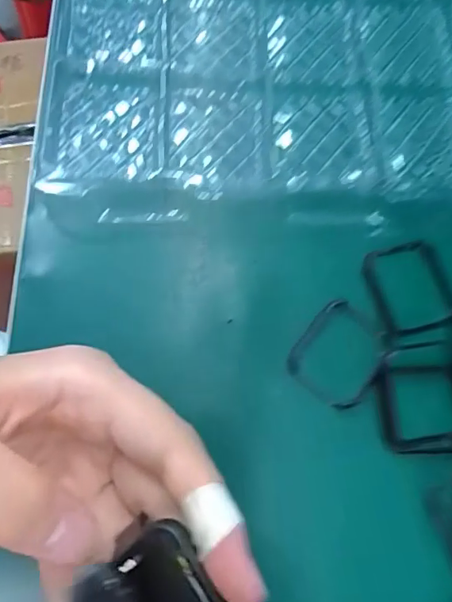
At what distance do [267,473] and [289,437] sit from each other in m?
0.02

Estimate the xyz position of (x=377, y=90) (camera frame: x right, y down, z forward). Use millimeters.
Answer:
(88, -123, 278)

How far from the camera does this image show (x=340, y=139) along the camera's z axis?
0.27 metres

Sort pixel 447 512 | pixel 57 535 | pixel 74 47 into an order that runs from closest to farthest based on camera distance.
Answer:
pixel 57 535, pixel 447 512, pixel 74 47

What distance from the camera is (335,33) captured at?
0.29 meters

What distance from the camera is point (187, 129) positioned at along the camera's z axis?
26.0 centimetres

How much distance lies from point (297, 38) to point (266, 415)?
0.22m

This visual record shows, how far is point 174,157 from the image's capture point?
254 millimetres

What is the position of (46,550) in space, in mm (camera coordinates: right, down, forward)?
(-48, 65, 137)

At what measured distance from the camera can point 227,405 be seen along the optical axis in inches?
9.44

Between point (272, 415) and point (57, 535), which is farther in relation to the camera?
point (272, 415)

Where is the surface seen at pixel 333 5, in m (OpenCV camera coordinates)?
(0.067, -0.185, 0.291)

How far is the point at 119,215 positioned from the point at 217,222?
49 mm

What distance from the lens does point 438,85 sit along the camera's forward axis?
0.923ft

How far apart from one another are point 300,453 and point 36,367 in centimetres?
13.5

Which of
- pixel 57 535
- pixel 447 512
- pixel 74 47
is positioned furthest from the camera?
pixel 74 47

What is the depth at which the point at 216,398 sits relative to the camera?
9.43 inches

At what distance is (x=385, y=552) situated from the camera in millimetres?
228

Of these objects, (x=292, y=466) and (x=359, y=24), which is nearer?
(x=292, y=466)

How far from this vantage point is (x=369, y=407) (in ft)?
0.77

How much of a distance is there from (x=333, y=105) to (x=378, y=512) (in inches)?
8.14

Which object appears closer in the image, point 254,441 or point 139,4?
point 254,441

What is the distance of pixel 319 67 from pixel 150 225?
142mm
